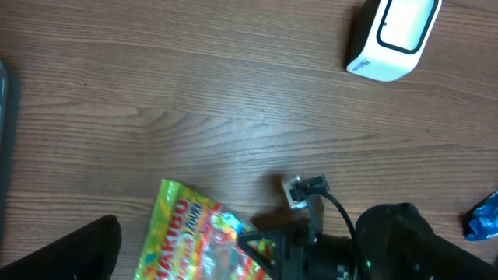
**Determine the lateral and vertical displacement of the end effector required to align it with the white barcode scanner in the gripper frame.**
19.8cm to the right, 6.8cm up

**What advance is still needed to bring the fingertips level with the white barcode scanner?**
31.0cm

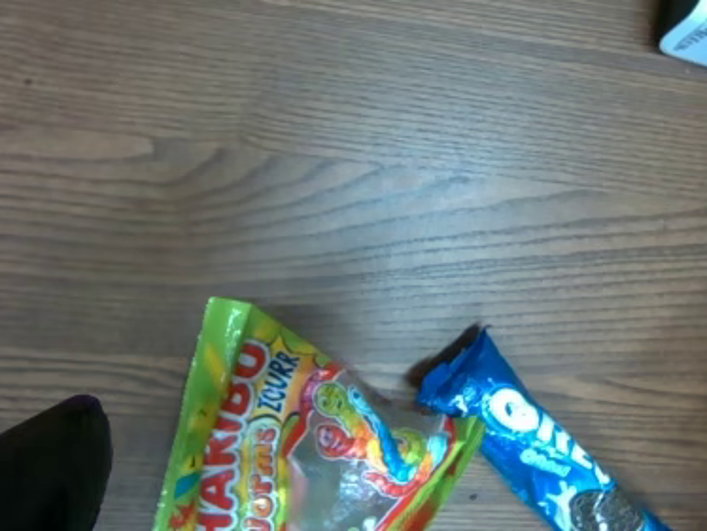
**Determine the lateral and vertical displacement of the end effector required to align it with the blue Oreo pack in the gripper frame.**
7.7cm to the right, 21.7cm down

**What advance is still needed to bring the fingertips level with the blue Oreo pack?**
17.8cm

